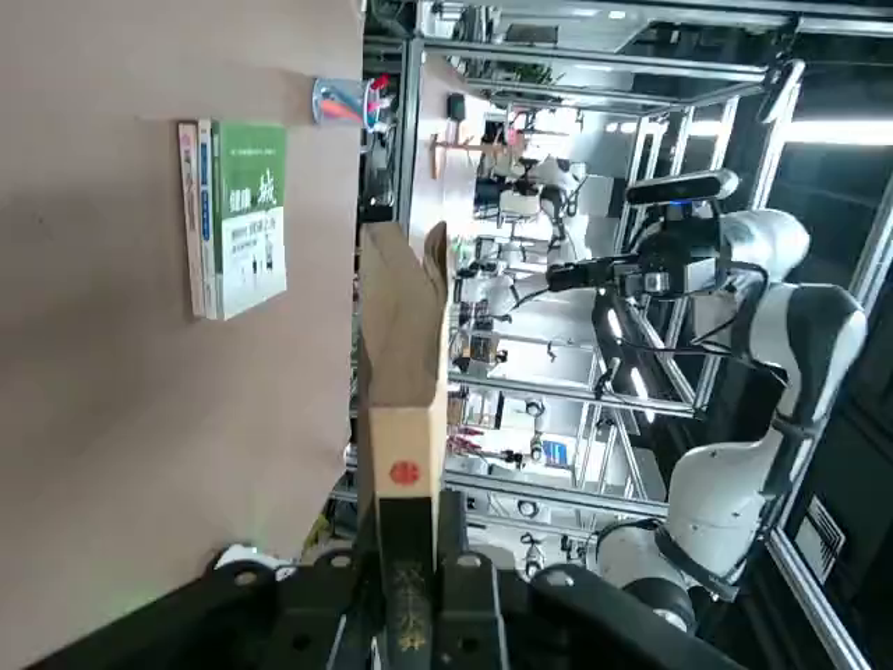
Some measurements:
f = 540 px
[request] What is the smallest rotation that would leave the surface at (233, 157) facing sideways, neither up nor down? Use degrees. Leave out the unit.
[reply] 86
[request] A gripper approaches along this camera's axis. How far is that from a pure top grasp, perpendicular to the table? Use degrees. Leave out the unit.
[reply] 84
